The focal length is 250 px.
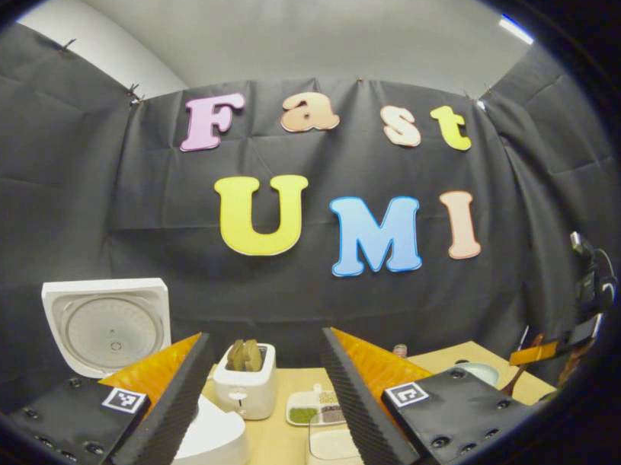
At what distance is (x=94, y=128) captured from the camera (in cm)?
66.2

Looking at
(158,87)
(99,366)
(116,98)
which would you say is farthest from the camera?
(158,87)

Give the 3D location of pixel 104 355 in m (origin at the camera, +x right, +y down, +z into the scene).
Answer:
(-0.397, 0.297, 0.294)

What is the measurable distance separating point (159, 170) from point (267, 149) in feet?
1.62

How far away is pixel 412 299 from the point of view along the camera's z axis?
2.861 ft

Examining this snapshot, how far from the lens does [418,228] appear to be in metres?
0.90

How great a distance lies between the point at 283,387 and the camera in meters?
0.63

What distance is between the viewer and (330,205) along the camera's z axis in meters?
0.92

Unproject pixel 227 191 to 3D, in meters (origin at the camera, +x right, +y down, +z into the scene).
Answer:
(-0.319, -0.184, 0.891)

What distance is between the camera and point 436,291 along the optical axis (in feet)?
2.85

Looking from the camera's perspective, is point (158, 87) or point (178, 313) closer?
point (178, 313)

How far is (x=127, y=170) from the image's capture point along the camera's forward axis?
0.86 metres

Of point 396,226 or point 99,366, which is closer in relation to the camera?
point 99,366

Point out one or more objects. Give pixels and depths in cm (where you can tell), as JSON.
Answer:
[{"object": "rice container", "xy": [331, 444]}, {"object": "raised lid", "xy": [106, 326], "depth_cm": 30.5}, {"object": "cooker", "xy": [212, 440]}]

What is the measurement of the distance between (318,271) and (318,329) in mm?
253

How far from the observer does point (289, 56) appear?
6.245ft

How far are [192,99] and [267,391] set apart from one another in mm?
1409

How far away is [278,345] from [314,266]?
14.60 inches
